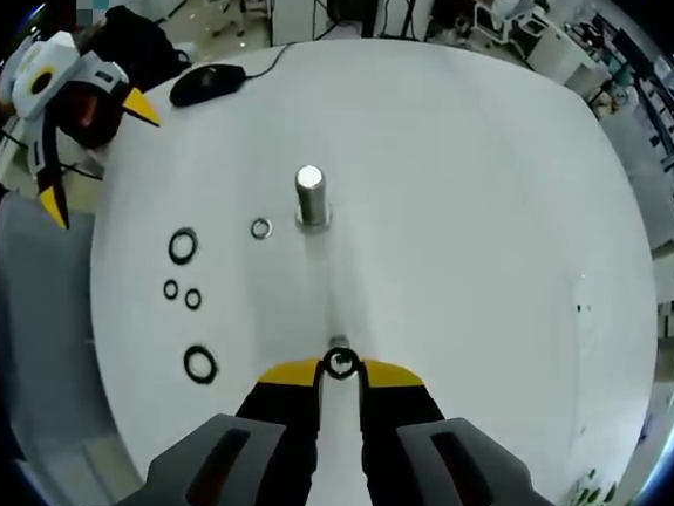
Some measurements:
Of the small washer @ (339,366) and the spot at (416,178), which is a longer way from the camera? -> the spot at (416,178)
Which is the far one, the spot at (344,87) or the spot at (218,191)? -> Probably the spot at (344,87).
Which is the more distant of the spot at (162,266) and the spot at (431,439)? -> The spot at (162,266) is further.
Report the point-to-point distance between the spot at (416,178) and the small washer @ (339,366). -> I get 18.6 cm.
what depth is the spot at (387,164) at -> Around 23.0 cm.
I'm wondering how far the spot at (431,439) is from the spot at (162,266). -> ~24.6 cm
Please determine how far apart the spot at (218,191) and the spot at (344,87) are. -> Somewhere around 19.5 cm.
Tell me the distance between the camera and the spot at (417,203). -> It's about 22.0 cm away.
